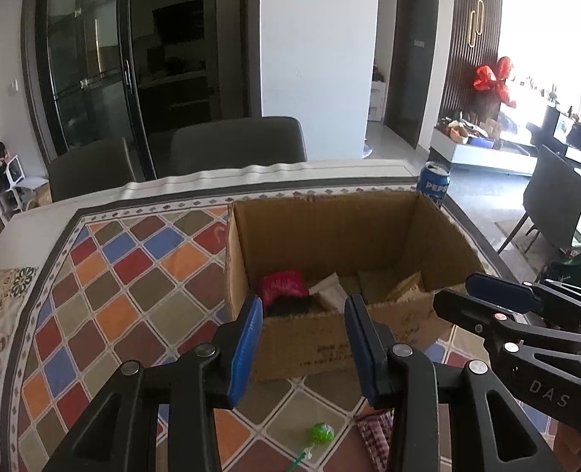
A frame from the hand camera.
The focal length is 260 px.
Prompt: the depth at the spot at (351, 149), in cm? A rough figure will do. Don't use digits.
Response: One hundred forty-nine centimetres

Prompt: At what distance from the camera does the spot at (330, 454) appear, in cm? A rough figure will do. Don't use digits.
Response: Twenty centimetres

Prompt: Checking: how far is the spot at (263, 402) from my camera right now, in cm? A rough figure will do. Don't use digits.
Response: Twenty-five centimetres

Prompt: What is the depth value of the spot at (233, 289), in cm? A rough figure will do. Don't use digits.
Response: Twenty centimetres

